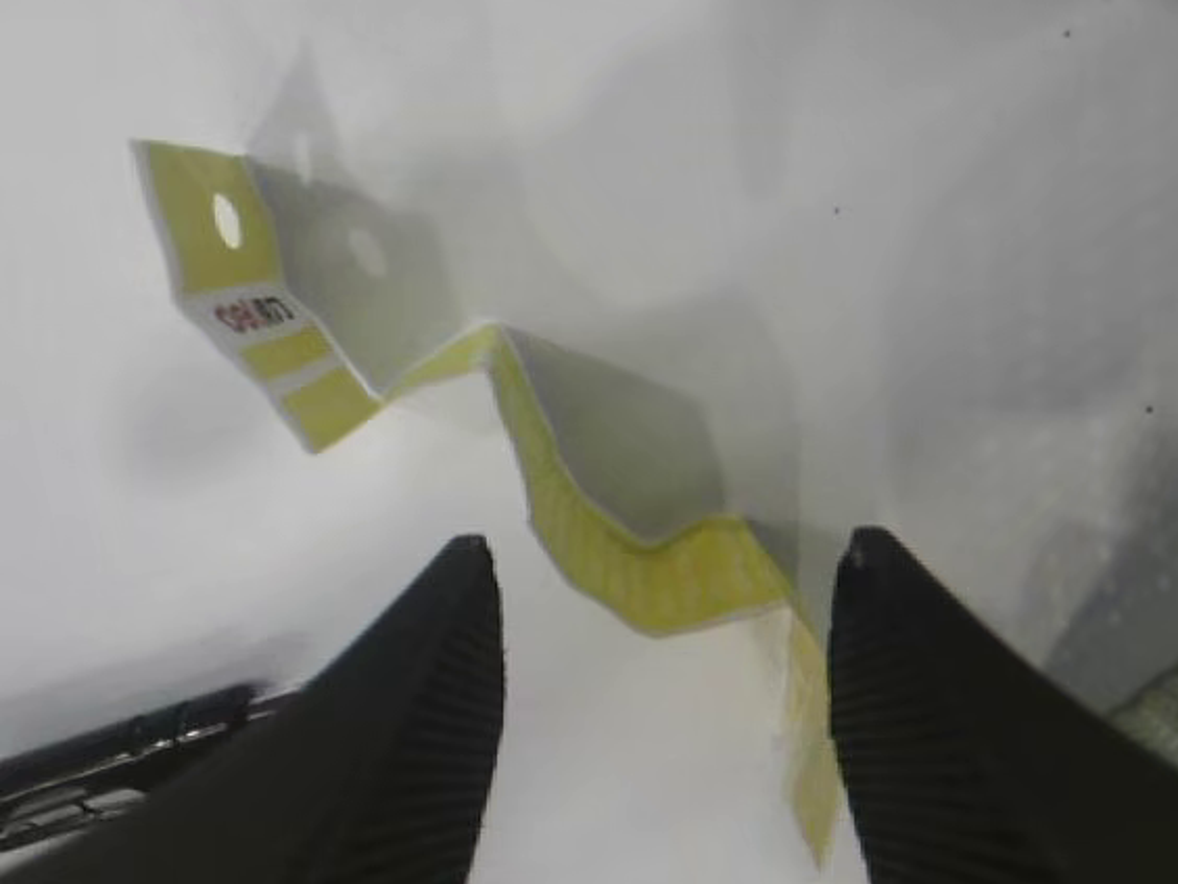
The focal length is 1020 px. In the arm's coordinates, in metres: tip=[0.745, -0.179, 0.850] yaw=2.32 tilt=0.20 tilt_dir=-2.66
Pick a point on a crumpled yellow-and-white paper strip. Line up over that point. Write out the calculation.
Crumpled yellow-and-white paper strip: pixel (652, 584)
Where the gripper would land: (639, 427)
Error right in the image ≈ 0.001 m
Error up in the image ≈ -0.017 m
Image right, in the arm's axes = (cos(yaw), sin(yaw)) = (cos(2.32), sin(2.32)) = (-0.681, 0.732)
Image up, in the arm's axes = (-sin(yaw), cos(yaw)) = (-0.732, -0.681)
Move = error right · image right + error up · image up = 0.001 · (-0.681, 0.732) + (-0.017) · (-0.732, -0.681) = (0.012, 0.012) m
Goal = tip + move = (0.745, -0.179) + (0.012, 0.012) = (0.757, -0.167) m
Length of the move = √(0.012² + 0.012²) = 0.017 m
Lined up already (within 0.02 m)? 0.017 < 0.02, so yes
